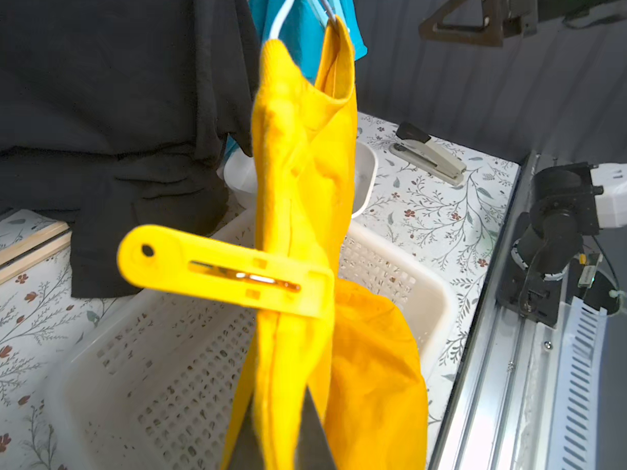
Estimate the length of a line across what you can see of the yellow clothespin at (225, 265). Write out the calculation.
Physical size ≈ 1.2 cm
Edge pixels: (219, 300), (230, 244)
Size in the image = √((230 − 219)² + (300 − 244)²) = 57 px
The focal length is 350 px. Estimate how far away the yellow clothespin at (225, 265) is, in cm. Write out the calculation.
Distance = focal length × physical size / size in the image = 350 × 1.2 / 57 = 7.4 cm
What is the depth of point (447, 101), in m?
0.776
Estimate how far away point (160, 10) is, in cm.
38.0
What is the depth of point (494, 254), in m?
0.538
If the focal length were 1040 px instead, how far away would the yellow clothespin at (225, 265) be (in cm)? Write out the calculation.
Distance = focal length × physical size / size in the image = 1040 × 1.2 / 57 = 21.9 cm
